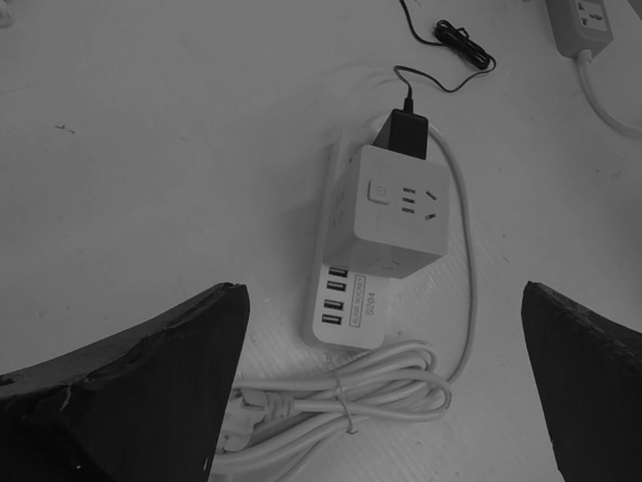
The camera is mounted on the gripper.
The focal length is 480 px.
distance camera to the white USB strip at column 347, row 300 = 307 mm
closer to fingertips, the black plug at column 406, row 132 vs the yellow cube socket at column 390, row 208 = the yellow cube socket
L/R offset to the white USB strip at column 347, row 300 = left: 25 mm
